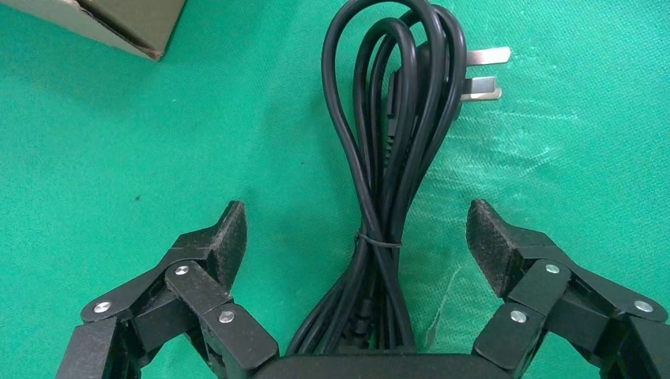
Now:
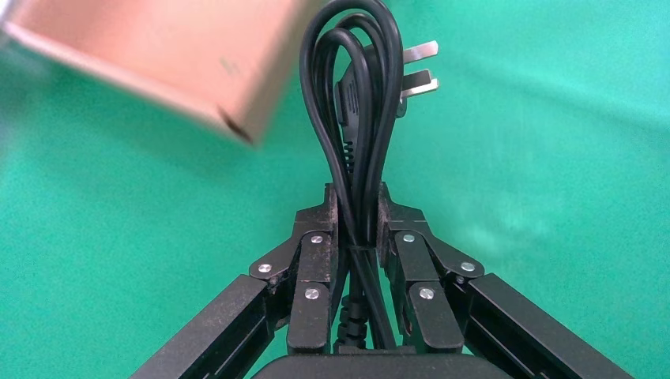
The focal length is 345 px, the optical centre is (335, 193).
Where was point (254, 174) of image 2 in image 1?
[151, 77]
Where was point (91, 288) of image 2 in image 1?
out of view
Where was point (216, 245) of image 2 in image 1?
[106, 179]
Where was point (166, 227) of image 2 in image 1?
[40, 158]
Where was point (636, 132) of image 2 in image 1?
out of view
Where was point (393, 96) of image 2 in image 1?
moved
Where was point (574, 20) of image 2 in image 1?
out of view
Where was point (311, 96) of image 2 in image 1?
moved
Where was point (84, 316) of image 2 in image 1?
out of view
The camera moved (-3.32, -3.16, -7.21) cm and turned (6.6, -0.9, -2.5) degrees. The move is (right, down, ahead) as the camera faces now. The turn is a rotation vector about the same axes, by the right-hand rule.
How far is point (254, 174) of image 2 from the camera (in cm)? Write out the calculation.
Match in image 1: (151, 77)
Lens distortion: small
Corrected for the turn = (151, 77) rotated by (-6.6, 0.9, 2.5) degrees = (168, 113)
Disparity in x = 168 - 254 = -86 px
Pixels from centre = 168 - 335 = -167 px
Depth = (focal length * move right - pixels from centre * move ahead) / disparity = (345 * (-3.32) - (-167) * (-7.21)) / (-86) = (-1145.4 - 1204.07) / (-86) = -2349.47 / (-86) = 27.3 cm
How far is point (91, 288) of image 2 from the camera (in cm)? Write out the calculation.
Match in image 1: out of view, so can't triangulate
Depth by eye ~ 28.4 cm
